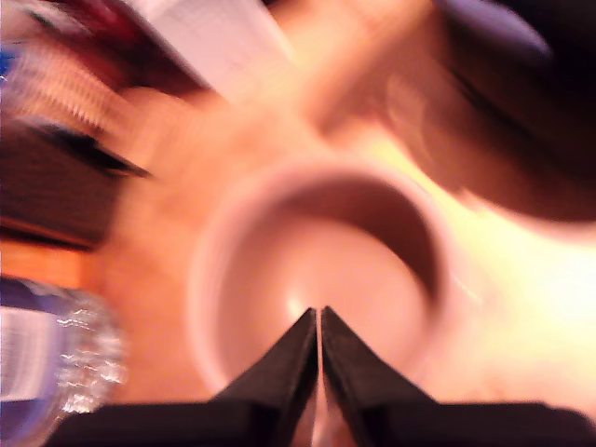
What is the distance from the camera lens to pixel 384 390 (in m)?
0.082

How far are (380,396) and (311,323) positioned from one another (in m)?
0.039

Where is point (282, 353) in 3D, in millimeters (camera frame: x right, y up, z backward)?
(-4, -31, -100)

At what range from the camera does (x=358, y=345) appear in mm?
103

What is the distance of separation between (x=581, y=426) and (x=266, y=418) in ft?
0.141

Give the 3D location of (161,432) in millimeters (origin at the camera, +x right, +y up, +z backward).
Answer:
(-18, -27, -54)

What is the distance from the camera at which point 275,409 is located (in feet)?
0.240

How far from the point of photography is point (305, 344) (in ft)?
0.345

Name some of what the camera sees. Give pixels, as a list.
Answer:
- pot [321,279]

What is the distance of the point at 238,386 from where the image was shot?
86 mm

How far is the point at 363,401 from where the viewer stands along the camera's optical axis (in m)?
0.079

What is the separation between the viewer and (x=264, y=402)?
7.9 centimetres

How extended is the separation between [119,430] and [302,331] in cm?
6.2

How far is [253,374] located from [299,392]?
0.011 metres

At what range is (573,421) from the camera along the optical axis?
53 millimetres
